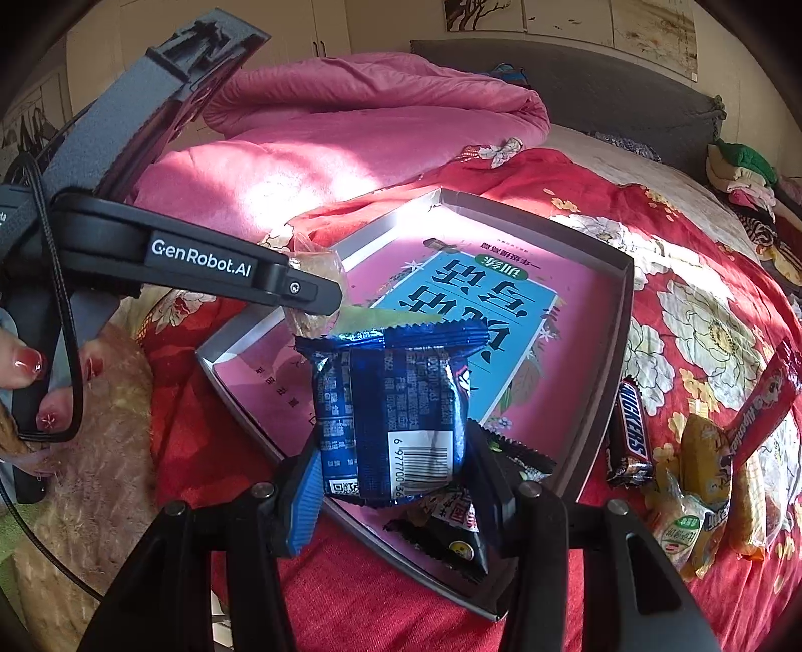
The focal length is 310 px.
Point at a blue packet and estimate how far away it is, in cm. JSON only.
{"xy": [391, 390], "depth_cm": 9.8}
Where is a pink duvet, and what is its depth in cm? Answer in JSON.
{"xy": [316, 132], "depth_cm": 39.4}
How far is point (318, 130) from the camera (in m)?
0.404
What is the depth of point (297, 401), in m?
0.180
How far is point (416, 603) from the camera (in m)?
0.108
